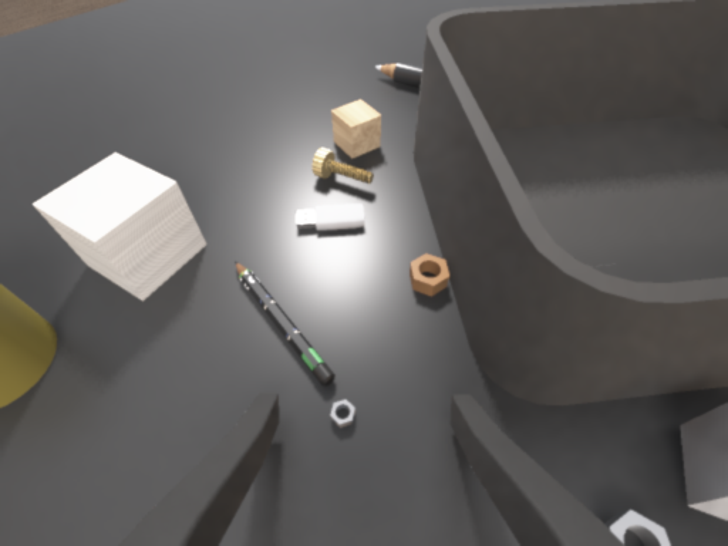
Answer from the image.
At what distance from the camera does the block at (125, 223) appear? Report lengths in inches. That's 7.4 inches.
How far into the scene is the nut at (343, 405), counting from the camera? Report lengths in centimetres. The nut at (343, 405) sits about 17.7 centimetres away.
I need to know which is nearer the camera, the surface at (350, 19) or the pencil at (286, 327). Pretty sure it's the pencil at (286, 327).
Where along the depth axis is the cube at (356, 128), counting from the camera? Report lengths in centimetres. About 27.4 centimetres from the camera.
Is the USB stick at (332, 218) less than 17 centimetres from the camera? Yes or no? no
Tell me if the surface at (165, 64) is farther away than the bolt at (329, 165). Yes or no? yes
